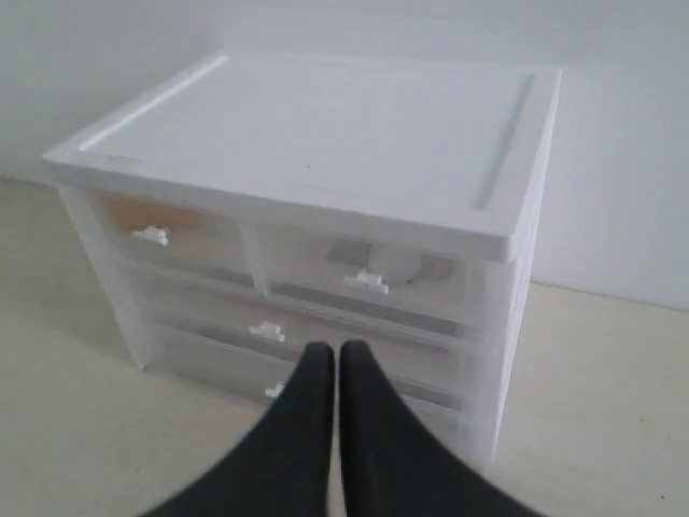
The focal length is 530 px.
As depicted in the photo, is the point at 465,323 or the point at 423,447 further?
the point at 465,323

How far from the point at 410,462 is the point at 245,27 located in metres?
0.57

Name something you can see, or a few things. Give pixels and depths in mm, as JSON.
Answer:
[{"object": "sponge", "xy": [150, 213], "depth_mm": 421}, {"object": "bottle", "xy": [393, 262], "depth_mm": 354}]

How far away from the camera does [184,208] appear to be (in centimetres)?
38.0

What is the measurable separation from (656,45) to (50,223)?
825 millimetres

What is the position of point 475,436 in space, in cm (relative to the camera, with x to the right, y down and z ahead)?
(10.3, 15.5, 41.3)

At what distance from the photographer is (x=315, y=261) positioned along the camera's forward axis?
37.9 centimetres

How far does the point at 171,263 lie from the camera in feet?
1.46

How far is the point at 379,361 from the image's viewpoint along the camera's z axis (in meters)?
0.41

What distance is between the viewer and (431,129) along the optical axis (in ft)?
1.31

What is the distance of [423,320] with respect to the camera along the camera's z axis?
365 millimetres

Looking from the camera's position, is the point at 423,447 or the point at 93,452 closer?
the point at 423,447

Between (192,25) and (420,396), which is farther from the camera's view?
(192,25)

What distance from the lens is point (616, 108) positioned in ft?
1.54

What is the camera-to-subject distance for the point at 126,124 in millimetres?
459

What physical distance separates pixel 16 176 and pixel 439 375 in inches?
34.24

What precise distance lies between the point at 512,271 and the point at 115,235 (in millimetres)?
325

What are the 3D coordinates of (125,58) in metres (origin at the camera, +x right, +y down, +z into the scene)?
(-0.273, -0.223, 0.672)
